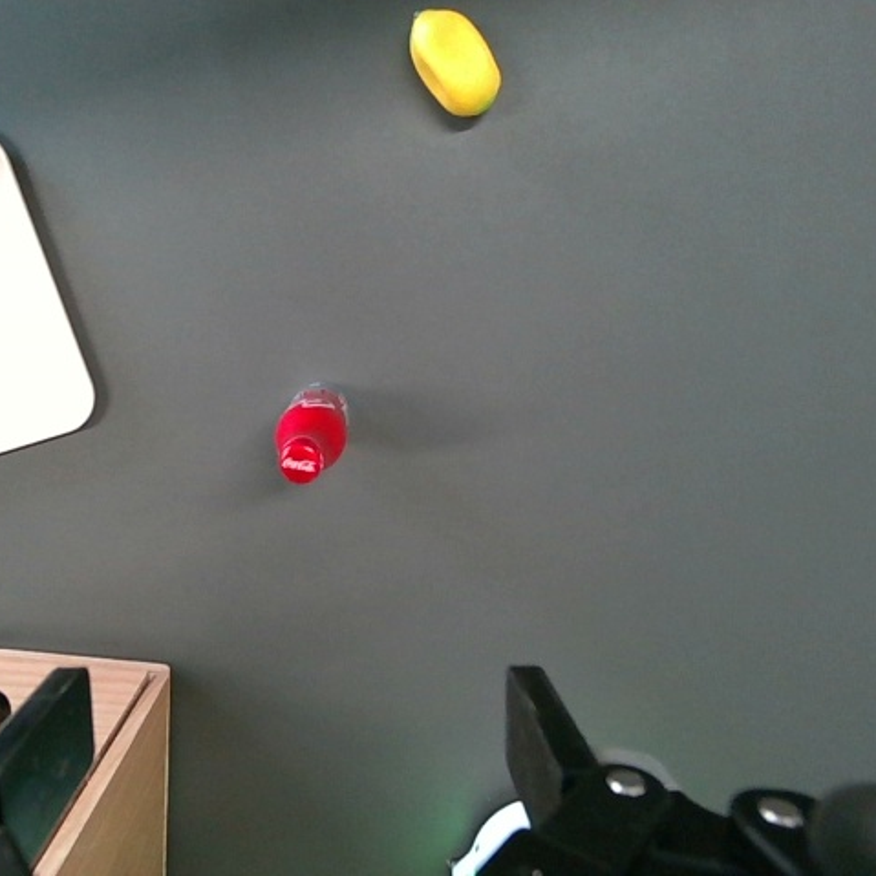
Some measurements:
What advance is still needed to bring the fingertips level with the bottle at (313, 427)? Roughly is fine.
35 centimetres.
